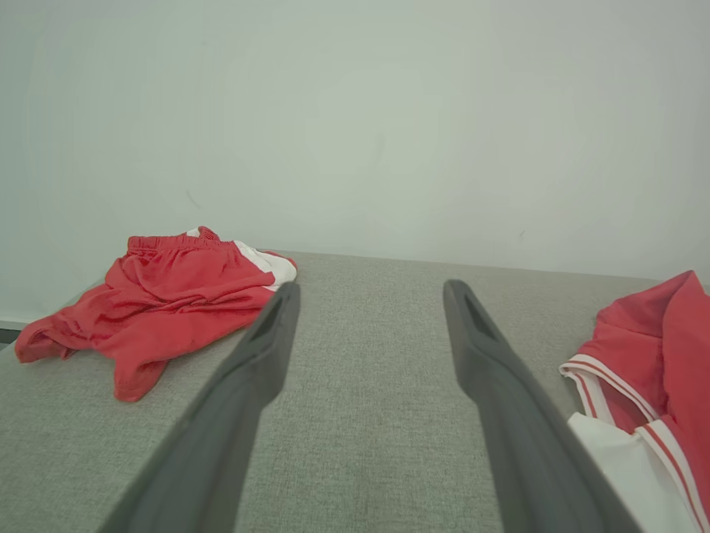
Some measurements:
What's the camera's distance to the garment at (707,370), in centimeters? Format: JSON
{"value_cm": 21.7}
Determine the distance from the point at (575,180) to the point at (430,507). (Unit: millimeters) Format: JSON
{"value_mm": 585}
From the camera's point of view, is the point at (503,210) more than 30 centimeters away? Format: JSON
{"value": true}
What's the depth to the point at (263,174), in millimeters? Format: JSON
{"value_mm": 607}
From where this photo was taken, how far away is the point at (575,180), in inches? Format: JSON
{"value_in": 22.9}
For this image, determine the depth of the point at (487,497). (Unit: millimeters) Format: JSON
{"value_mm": 190}
